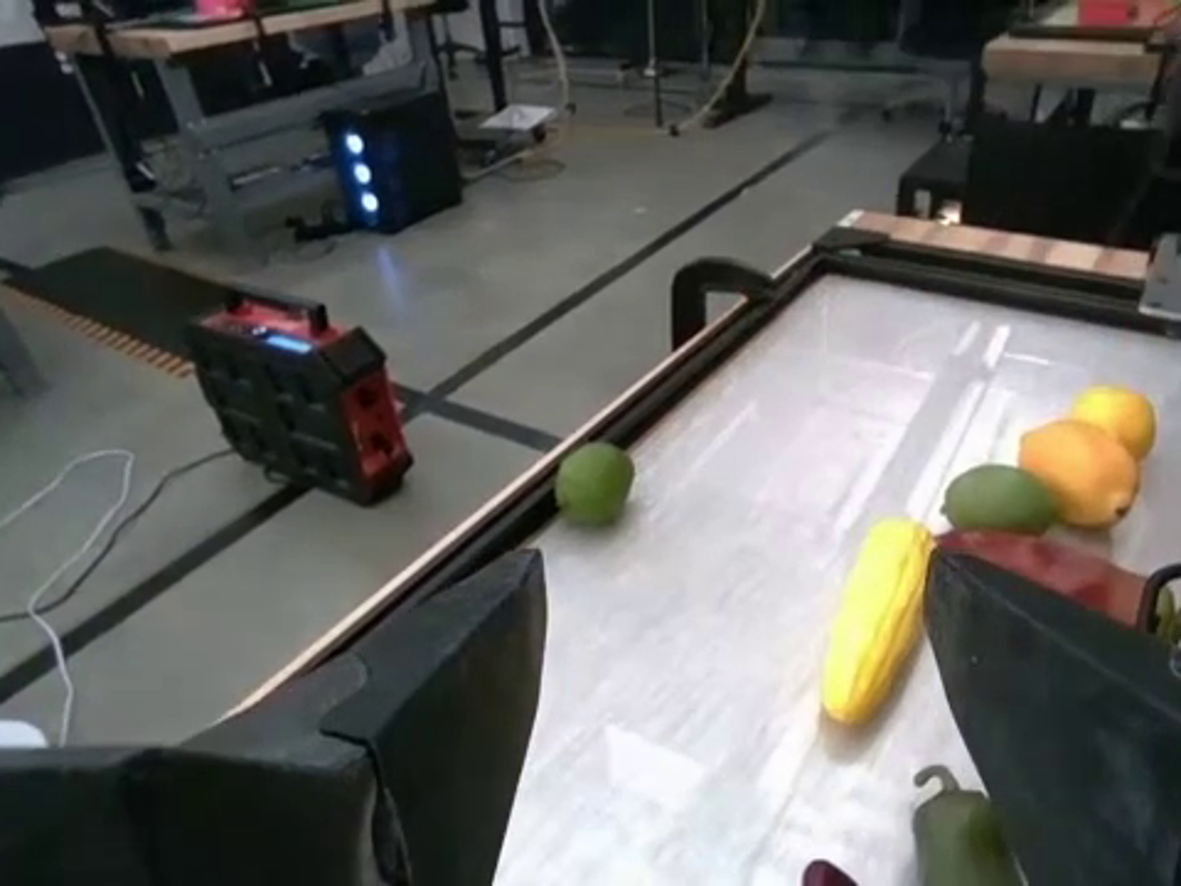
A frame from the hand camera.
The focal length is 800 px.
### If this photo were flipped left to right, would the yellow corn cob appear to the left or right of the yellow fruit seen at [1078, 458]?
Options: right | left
right

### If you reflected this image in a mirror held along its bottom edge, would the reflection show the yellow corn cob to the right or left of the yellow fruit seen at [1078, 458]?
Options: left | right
left

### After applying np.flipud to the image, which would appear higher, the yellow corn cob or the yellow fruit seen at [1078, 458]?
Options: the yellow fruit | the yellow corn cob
the yellow corn cob

